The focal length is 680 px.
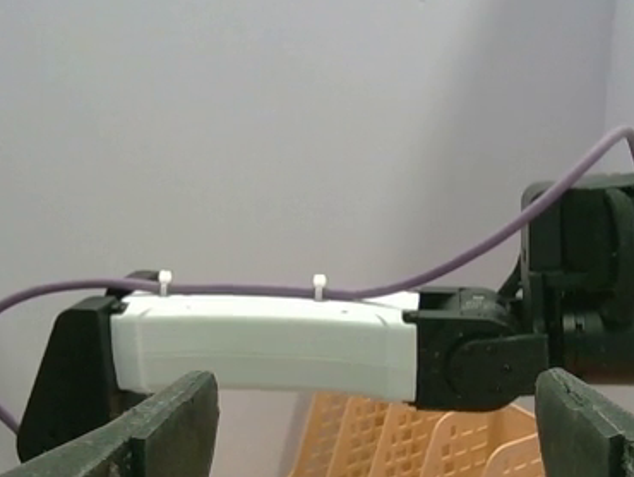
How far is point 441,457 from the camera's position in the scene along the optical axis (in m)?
0.654

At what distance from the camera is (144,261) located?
0.784 metres

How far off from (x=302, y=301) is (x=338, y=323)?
32 mm

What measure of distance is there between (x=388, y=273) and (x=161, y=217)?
296 mm

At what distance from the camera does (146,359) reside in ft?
1.271

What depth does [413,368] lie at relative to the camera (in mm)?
373

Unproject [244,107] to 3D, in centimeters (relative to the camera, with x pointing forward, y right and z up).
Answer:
(79.1, -8.0, 14.6)

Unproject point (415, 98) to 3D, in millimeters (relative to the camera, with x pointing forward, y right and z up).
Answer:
(857, 125, 173)

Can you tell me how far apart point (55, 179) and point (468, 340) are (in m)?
0.530

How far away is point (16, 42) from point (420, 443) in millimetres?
592

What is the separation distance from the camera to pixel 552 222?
0.362 metres

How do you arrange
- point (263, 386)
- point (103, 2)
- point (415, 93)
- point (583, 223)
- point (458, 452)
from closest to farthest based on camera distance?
point (583, 223) < point (263, 386) < point (458, 452) < point (103, 2) < point (415, 93)

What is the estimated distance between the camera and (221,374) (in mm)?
388

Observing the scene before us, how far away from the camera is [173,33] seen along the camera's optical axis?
756mm

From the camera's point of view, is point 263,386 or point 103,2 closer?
point 263,386

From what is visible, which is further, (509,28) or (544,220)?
(509,28)

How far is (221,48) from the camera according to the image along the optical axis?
2.539 ft

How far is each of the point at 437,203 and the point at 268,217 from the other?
0.230 meters

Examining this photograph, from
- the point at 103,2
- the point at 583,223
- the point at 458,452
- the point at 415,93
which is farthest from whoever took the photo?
the point at 415,93

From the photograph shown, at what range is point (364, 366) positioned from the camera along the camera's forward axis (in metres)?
0.379

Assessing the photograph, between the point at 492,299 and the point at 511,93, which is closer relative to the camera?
the point at 492,299

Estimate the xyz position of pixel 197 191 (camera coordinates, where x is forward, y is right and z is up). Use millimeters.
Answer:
(790, -133, 51)

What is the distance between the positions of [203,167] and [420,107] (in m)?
0.283
